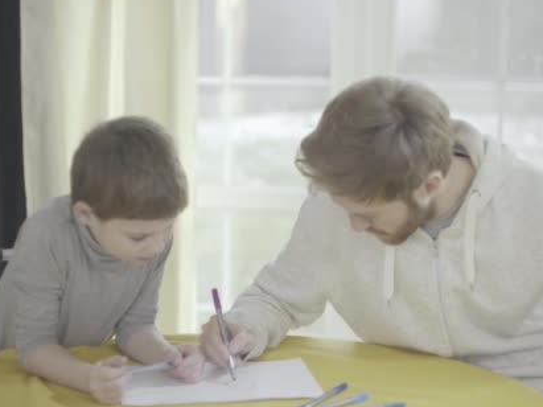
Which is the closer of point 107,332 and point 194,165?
point 107,332

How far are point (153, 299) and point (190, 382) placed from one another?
1.14 feet

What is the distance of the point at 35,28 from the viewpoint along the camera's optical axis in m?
3.24

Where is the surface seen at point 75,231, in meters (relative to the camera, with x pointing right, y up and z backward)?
(-0.35, -0.05, -1.92)

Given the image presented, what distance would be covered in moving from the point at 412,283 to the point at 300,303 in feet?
0.78

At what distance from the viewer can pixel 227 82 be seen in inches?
133

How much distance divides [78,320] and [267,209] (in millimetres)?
1465

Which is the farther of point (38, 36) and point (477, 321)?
point (38, 36)

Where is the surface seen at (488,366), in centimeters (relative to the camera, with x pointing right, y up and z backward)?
(40, -30, -193)

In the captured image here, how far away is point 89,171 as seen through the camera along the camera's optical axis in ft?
5.92

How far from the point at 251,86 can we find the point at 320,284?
1453 millimetres

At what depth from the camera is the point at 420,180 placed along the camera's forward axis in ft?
5.75

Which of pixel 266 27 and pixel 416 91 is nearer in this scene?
pixel 416 91

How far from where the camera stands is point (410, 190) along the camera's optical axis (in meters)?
1.75

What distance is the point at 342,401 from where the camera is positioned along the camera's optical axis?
5.32 ft

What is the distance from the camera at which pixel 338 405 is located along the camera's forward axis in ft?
5.26

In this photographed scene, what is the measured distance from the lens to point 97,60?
327cm

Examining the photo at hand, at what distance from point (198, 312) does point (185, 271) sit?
0.92ft

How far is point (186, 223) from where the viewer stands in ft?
10.6

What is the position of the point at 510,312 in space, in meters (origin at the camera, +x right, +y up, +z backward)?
(0.43, -0.20, -1.89)

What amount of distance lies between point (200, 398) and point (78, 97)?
1.80 metres
